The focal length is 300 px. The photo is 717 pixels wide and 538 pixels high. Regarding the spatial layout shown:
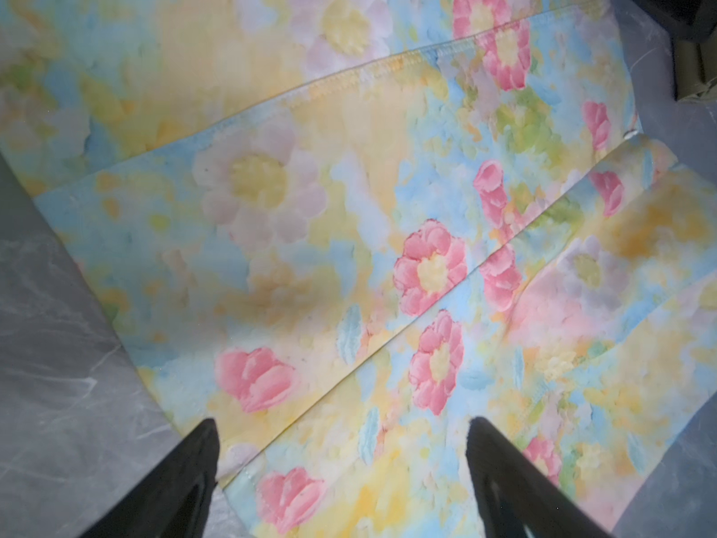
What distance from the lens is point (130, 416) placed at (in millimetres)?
123

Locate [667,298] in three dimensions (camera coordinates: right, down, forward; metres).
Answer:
(0.251, 0.022, 0.257)

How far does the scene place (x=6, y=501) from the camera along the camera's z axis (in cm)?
10.8

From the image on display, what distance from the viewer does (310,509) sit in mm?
152

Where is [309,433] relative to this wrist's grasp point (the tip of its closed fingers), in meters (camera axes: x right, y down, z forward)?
(-0.020, 0.028, 0.057)

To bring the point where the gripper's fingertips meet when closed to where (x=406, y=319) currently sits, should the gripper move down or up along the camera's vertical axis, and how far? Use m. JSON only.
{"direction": "up", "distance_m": 0.023}

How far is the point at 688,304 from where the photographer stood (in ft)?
0.891

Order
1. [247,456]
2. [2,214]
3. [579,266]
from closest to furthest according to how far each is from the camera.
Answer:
[2,214], [247,456], [579,266]

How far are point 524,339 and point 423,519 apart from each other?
12.0 cm

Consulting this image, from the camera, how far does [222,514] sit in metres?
0.139

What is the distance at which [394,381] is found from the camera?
168 mm

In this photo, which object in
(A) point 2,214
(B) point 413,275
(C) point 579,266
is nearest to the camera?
(A) point 2,214

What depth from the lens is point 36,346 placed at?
109 mm

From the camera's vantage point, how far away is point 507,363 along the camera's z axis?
7.88 inches

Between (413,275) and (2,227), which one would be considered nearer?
(2,227)

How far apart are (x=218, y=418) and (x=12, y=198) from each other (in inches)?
4.41

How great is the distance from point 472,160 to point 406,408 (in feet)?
0.464

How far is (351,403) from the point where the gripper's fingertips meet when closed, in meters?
0.066

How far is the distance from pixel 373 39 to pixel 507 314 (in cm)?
17.0

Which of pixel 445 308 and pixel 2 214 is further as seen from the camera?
pixel 445 308

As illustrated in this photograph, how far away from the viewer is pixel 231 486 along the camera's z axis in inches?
5.49

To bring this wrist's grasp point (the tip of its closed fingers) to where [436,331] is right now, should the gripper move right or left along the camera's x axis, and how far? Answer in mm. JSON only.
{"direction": "right", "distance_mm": 50}

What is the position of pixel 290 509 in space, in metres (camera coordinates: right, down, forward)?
(-0.034, 0.110, 0.148)

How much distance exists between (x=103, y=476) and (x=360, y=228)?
0.149 meters

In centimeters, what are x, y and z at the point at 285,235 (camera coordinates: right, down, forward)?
(-3.5, -1.5, 14.3)

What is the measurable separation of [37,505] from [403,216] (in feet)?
0.634

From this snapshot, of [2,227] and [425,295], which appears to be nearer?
[2,227]
